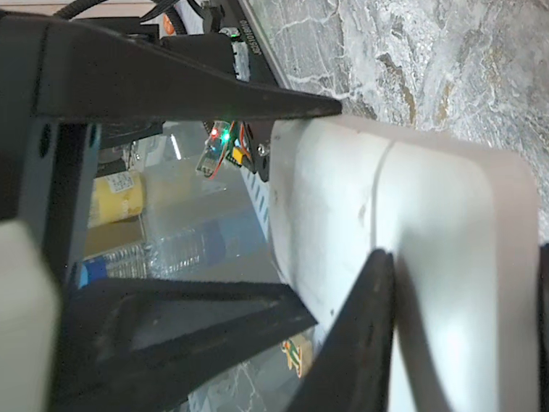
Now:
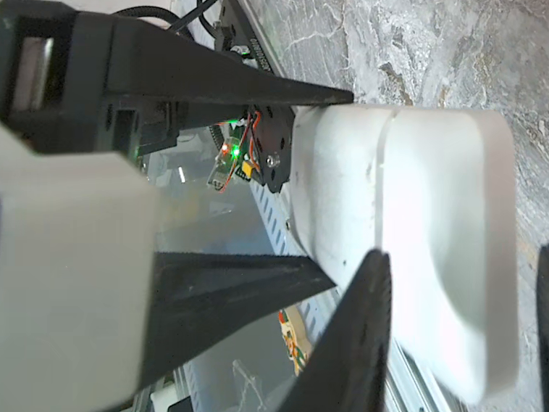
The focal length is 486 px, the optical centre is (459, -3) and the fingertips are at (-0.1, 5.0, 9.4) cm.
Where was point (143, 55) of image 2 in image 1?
[81, 70]
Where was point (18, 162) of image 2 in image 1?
out of view
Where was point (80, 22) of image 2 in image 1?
[2, 30]
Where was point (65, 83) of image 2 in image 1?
out of view
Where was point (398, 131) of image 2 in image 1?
[395, 166]
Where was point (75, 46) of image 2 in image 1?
out of view
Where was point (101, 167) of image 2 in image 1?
out of view
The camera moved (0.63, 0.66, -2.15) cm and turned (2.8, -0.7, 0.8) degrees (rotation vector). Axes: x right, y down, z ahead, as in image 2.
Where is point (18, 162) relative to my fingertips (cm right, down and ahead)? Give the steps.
Match in image 1: out of view, so can't triangulate
Depth ≈ 8.1 cm
Right of the camera ≈ -7.4 cm
Down from the camera ≈ 2.6 cm
Offset = (right, down, depth) - fingertips = (-7.4, 2.6, 8.1) - (-0.1, 5.0, 9.4) = (-7.3, -2.4, -1.3) cm
If I closed now, would that point be between the fingertips? no
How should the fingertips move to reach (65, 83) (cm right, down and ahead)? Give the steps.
Match in image 1: out of view, so can't triangulate
Depth ≈ 13.1 cm
Right of the camera = (x - centre x) · depth / focal length = (65 - 459) · 13.1 / 486 = -10.6 cm
Down from the camera = (y - centre y) · depth / focal length = (83 - (-3)) · 13.1 / 486 = 2.3 cm
Offset = (right, down, depth) - fingertips = (-10.6, 2.3, 13.1) - (-0.1, 5.0, 9.4) = (-10.5, -2.7, 3.7) cm
If I closed now, would that point be between the fingertips? no
